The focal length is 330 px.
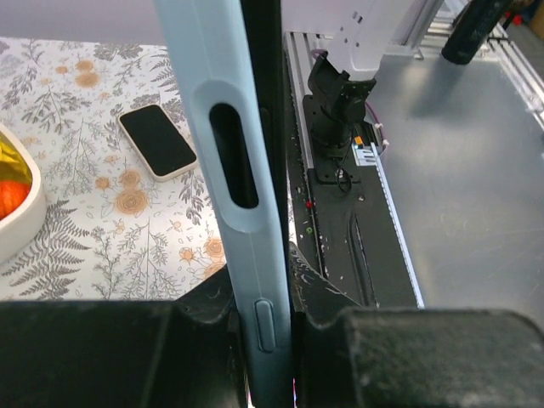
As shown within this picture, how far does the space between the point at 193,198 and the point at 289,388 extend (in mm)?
420

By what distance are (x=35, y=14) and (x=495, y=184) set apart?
93.3 centimetres

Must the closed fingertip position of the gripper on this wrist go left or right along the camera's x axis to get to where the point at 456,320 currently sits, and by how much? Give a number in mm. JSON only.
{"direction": "right", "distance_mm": 20}

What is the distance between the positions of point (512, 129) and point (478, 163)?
0.142 m

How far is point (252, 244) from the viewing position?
7.1 cm

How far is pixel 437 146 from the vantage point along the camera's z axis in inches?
23.68

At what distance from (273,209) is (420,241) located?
1.580 ft

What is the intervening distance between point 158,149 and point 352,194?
0.311 meters

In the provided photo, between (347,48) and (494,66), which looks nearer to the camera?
(347,48)

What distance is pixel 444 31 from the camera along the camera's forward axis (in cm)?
80.5

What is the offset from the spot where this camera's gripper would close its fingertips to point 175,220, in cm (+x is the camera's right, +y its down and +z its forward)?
(-13.6, 0.0, 31.8)

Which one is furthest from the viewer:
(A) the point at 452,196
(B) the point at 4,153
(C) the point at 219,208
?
(A) the point at 452,196

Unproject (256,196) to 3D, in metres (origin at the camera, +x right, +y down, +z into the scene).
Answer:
(-0.003, -0.002, 0.066)

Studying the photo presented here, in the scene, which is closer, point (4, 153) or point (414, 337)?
point (414, 337)

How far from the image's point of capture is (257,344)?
8.4 centimetres

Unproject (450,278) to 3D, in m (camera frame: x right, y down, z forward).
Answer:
(0.252, 0.101, 0.468)

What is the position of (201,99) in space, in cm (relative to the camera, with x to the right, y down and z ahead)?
(-1.2, -1.8, 5.6)

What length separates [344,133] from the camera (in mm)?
536

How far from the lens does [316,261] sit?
470mm

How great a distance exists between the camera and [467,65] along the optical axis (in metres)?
0.748

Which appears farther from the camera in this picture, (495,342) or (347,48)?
(347,48)

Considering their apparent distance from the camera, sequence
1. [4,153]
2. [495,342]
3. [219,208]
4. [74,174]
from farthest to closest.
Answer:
[74,174]
[4,153]
[219,208]
[495,342]

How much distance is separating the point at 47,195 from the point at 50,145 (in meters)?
0.094

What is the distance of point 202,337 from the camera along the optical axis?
0.047 meters

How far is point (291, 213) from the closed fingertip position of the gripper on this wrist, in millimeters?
346

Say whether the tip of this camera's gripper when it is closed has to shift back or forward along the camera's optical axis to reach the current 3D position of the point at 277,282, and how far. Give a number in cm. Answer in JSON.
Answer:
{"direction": "back", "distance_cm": 7.3}

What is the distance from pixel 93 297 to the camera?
15.79 inches
